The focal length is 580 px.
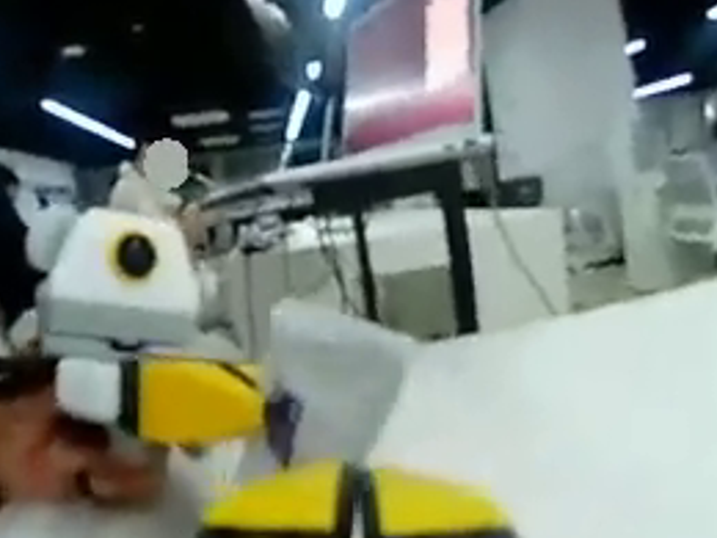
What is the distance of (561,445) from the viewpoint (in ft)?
0.925

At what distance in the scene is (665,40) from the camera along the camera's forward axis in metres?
4.762

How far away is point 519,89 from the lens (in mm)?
4322

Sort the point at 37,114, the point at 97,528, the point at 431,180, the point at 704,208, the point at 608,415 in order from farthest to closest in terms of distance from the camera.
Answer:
the point at 37,114
the point at 704,208
the point at 431,180
the point at 608,415
the point at 97,528

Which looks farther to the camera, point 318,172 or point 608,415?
point 318,172

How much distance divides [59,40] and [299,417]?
5.094 metres

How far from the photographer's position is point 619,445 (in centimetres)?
26.5

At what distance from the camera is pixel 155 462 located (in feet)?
0.869

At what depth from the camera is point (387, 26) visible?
78.4cm

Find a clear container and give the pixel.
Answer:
(326,371)

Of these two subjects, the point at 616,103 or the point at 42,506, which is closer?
the point at 42,506

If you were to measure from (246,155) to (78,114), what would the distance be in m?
1.812

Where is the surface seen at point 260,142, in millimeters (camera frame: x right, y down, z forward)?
(-937, -1205, 5397)

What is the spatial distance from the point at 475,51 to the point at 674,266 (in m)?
3.138

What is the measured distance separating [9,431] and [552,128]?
455.2cm

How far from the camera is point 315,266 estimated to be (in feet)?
6.203

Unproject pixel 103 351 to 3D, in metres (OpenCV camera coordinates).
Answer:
(-0.114, 0.039, 0.242)

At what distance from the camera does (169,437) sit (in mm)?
182
